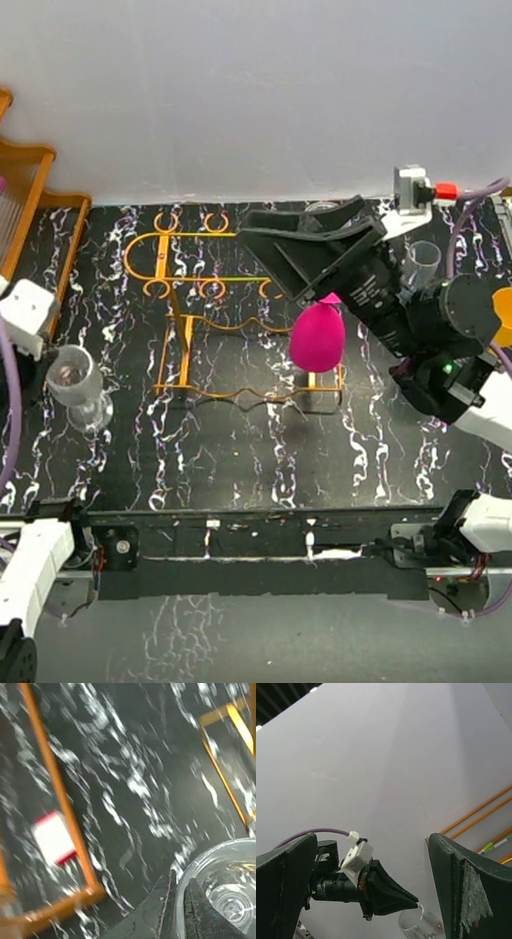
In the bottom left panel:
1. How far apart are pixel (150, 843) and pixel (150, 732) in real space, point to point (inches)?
Just about 7.0 inches.
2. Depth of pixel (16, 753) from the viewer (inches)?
About 25.6 inches.
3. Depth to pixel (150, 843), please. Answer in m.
It's roughly 0.514 meters from the lens.
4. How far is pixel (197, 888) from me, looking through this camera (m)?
It's about 0.123 meters away.
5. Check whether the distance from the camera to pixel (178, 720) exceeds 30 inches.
No.
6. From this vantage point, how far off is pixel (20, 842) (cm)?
Somewhere near 59.2 centimeters.
